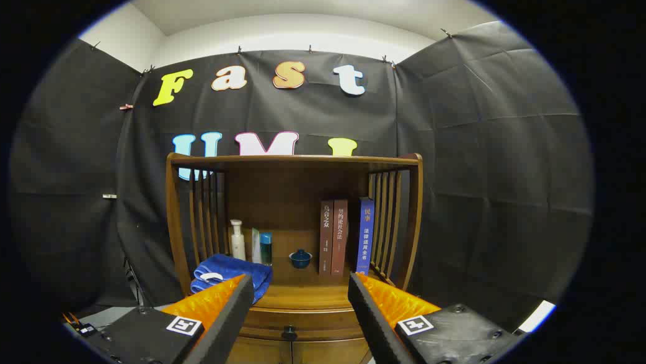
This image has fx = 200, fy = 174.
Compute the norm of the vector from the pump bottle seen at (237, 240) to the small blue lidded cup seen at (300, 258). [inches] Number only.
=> 8.4
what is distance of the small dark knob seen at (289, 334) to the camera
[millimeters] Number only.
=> 348
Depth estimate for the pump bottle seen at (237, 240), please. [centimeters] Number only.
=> 58.0
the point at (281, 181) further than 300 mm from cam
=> yes
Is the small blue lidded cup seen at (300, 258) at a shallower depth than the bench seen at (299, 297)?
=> no
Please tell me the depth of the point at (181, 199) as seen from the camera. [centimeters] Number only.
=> 90.9
